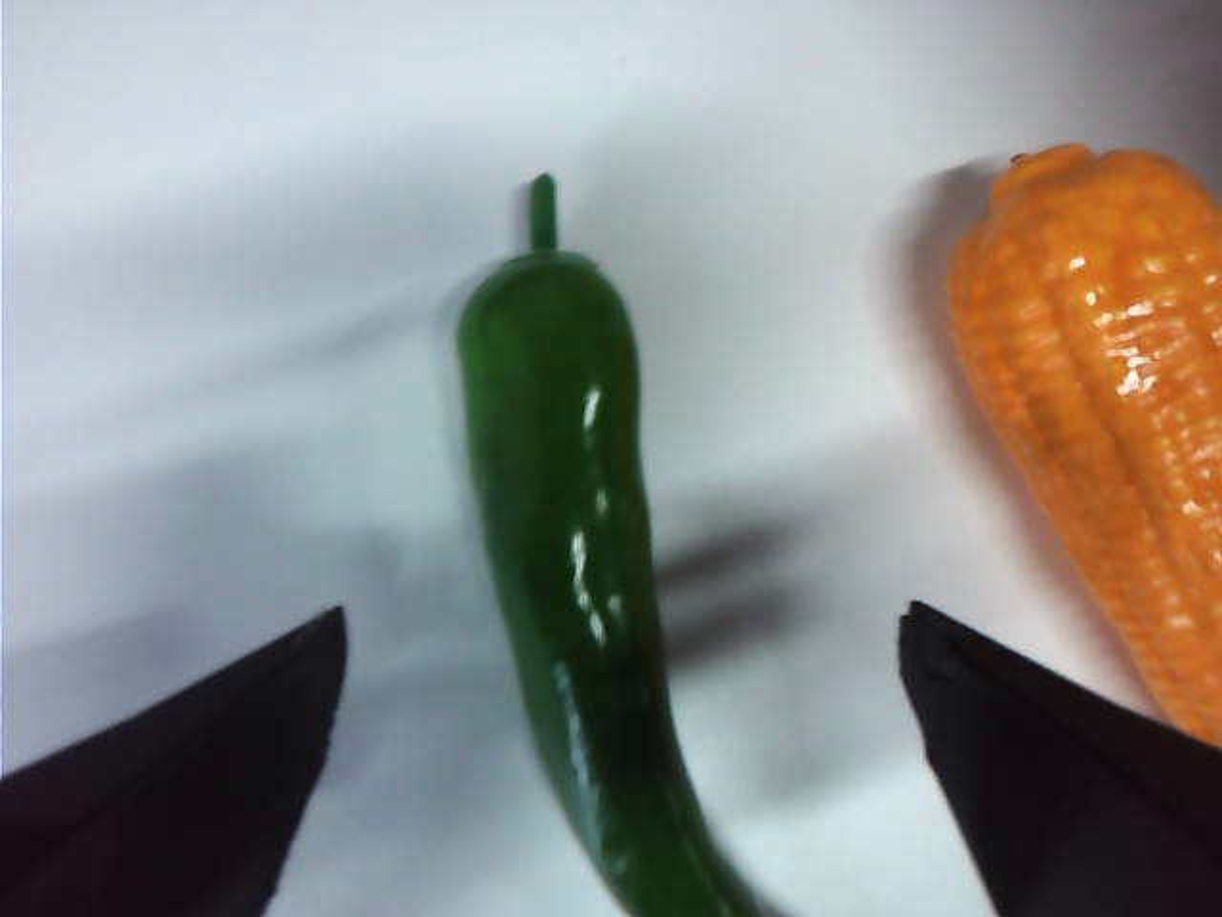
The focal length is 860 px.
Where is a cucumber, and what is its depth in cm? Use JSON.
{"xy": [575, 554], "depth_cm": 14.3}
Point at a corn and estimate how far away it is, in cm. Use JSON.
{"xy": [1108, 402], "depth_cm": 14.4}
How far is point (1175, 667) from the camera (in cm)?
15.5
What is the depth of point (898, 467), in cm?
18.4
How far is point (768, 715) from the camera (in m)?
0.176
